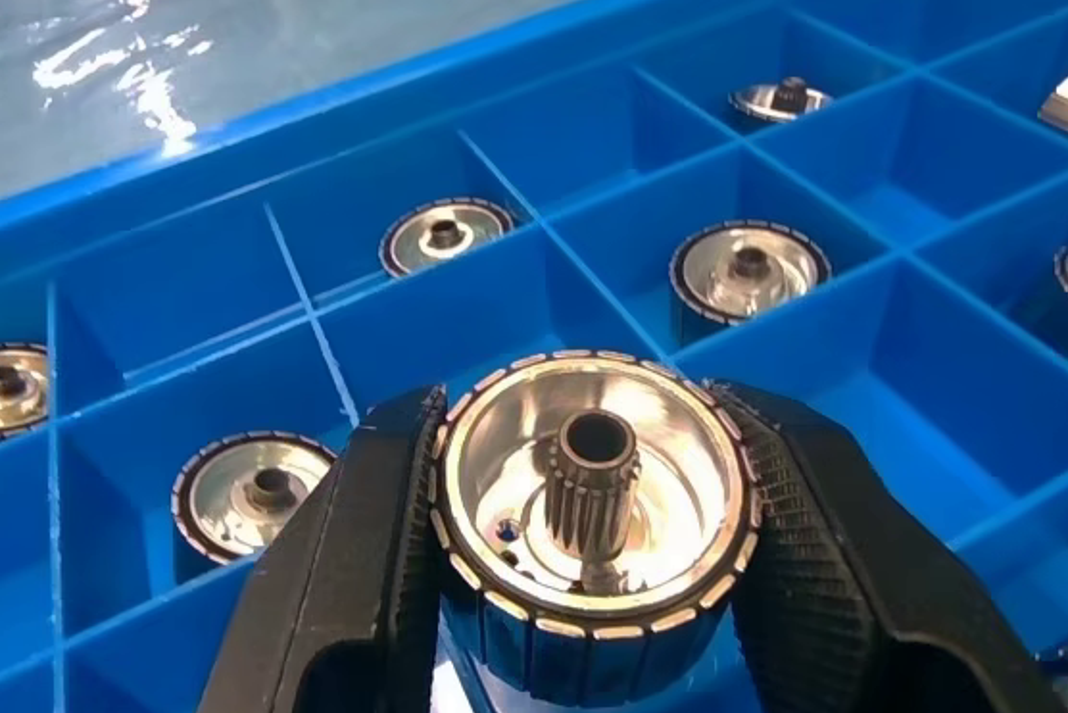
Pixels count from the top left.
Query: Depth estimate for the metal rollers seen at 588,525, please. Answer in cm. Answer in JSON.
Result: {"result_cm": 8}
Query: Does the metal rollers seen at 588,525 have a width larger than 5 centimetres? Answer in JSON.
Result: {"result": false}
